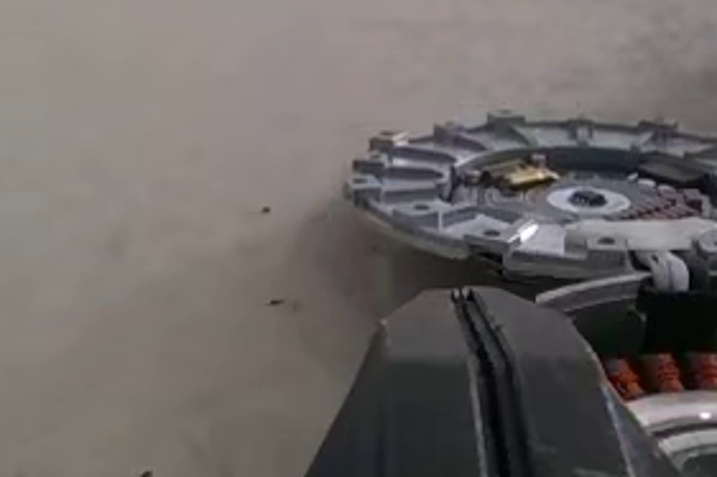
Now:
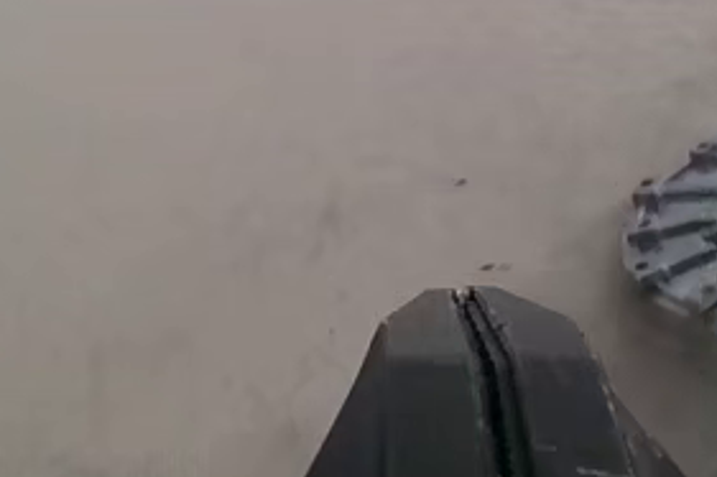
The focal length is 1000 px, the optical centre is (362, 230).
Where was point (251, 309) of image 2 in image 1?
[2, 340]
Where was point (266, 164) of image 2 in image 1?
[56, 183]
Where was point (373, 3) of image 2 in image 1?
[207, 23]
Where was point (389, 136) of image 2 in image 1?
[194, 159]
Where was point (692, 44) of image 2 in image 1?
[527, 81]
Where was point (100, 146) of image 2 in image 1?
out of view
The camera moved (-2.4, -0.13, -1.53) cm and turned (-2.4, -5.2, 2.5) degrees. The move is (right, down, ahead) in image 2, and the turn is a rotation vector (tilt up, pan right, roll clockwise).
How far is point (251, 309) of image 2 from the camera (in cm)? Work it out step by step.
In image 1: (2, 340)
Lens distortion: small
Without the rotation = (2, 340) rotated by (2.4, 5.2, -2.5) degrees = (107, 308)
Parallax in x = 107 - 251 = -144 px
Pixels from centre = 107 - 362 = -255 px
Depth = (focal length × move right - pixels from centre × move ahead) / parallax = (1000 × (-2.4) - (-255) × (-1.53)) / (-144) = (-2400 - 390.15) / (-144) = -2790.15 / (-144) = 19.4 cm
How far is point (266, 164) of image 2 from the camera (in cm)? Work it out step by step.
In image 1: (56, 183)
Lens distortion: small
Without the rotation = (56, 183) rotated by (2.4, 5.2, -2.5) degrees = (150, 154)
Parallax in x = 150 - 266 = -116 px
Pixels from centre = 150 - 362 = -212 px
Depth = (focal length × move right - pixels from centre × move ahead) / parallax = (1000 × (-2.4) - (-212) × (-1.53)) / (-116) = (-2400 - 324.36) / (-116) = -2724.36 / (-116) = 23.5 cm
